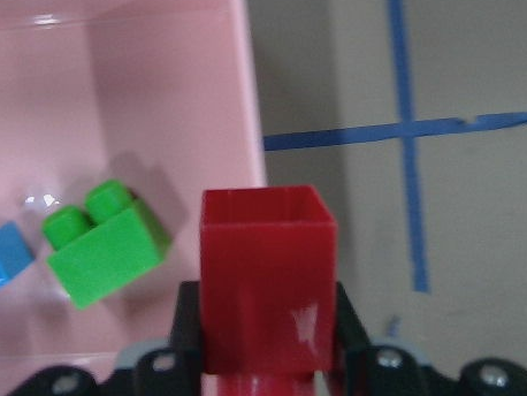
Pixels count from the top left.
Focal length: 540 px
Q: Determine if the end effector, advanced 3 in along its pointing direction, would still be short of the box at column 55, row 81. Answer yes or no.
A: yes
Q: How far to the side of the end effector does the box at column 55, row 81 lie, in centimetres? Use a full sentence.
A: Lining my fingers up with the box at column 55, row 81 takes a sideways move of 11.3 cm to the left.
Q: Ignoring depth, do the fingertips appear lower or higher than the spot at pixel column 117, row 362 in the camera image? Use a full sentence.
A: The fingertips are higher in the camera image.
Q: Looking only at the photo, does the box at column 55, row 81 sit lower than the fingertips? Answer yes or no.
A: No.
